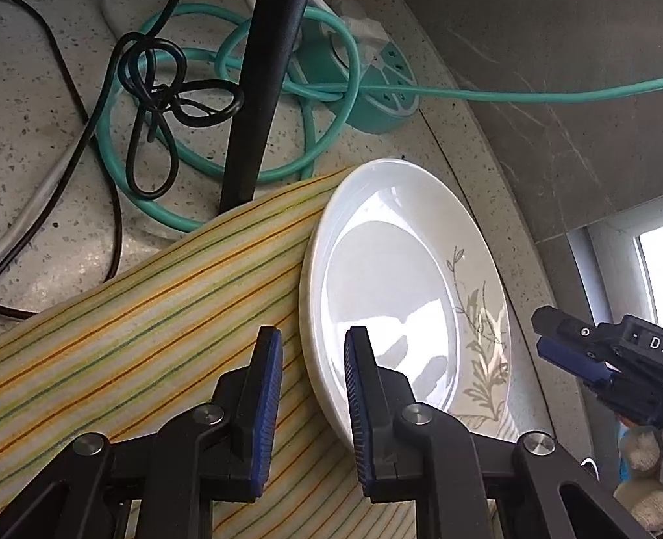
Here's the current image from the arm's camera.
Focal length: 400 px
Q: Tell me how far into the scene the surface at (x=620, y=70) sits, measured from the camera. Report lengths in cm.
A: 25.0cm.
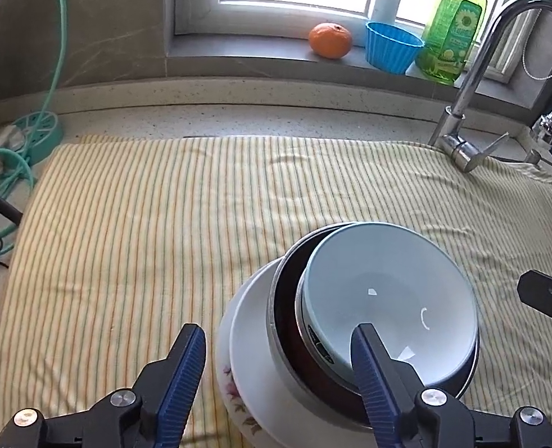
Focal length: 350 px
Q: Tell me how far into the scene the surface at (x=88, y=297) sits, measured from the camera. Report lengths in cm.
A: 28.1cm.
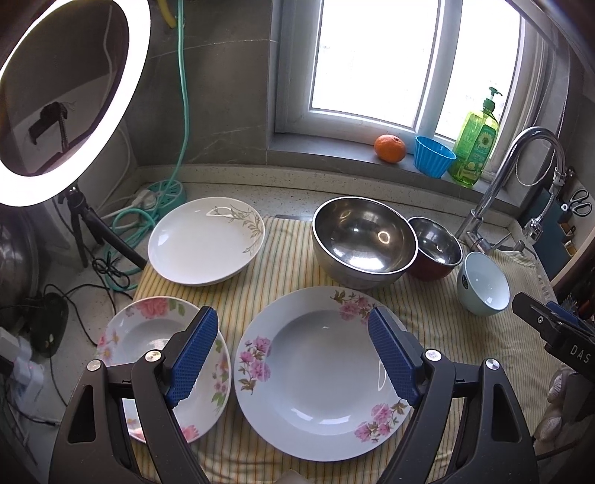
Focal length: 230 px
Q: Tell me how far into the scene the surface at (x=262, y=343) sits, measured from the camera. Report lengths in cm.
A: 22.7cm.
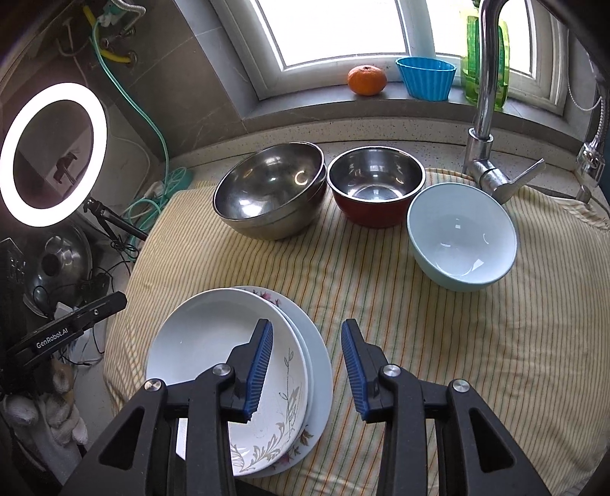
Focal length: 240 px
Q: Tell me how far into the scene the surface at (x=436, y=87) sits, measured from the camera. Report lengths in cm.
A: 26.5cm.
